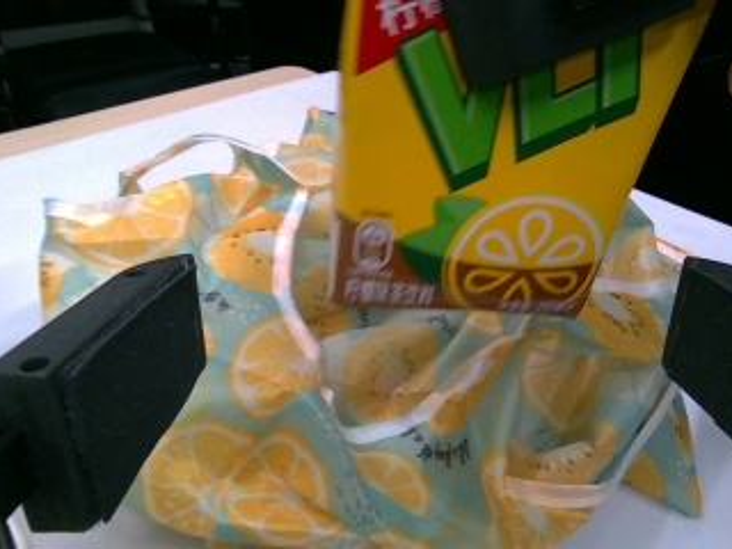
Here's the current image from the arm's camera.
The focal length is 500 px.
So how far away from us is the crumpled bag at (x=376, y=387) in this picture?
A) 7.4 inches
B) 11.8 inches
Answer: A
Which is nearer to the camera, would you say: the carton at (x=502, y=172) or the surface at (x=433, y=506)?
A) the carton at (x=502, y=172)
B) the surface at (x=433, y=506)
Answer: A
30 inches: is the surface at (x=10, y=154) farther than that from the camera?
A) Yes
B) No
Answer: B
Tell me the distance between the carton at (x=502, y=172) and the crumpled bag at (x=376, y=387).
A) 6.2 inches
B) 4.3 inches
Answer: B
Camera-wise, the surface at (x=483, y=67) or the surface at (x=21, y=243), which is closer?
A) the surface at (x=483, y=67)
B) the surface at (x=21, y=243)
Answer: A
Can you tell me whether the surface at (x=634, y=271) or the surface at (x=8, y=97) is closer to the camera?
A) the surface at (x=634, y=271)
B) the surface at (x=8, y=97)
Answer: A
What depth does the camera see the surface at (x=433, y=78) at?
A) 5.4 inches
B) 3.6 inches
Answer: B
